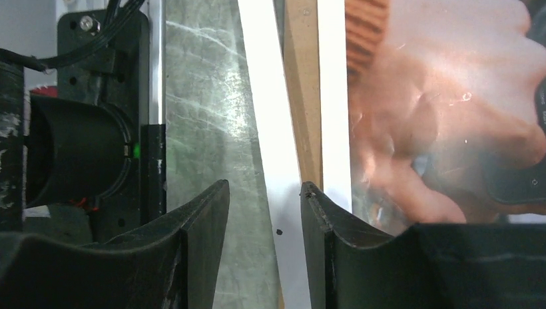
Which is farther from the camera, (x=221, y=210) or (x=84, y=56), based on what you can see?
(x=84, y=56)

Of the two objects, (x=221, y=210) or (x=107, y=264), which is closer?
(x=107, y=264)

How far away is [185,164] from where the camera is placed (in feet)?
0.663

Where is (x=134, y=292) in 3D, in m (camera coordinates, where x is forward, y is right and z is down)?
(0.056, -0.027, 0.027)

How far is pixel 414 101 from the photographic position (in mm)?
165

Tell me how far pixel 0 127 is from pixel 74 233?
5.24 inches

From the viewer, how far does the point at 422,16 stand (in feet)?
0.536

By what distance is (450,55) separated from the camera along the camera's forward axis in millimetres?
161

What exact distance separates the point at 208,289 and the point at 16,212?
7.9 centimetres

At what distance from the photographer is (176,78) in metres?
0.203

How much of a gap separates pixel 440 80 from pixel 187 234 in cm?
15.8

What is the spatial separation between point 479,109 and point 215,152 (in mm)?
161

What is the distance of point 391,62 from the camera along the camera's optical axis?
16.7 cm

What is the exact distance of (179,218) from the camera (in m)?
0.094

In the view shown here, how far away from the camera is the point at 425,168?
0.538 feet

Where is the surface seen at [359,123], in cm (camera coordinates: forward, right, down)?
(17.1, 5.2, -1.8)

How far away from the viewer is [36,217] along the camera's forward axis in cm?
21.8

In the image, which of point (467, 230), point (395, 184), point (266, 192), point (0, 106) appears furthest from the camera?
point (266, 192)

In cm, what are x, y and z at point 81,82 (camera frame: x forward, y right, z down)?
(19.9, -13.3, -5.0)

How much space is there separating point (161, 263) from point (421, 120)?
155 mm

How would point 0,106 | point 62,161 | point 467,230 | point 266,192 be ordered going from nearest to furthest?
point 467,230, point 0,106, point 62,161, point 266,192

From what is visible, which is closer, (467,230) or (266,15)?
(467,230)

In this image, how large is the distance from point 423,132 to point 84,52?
0.687 feet
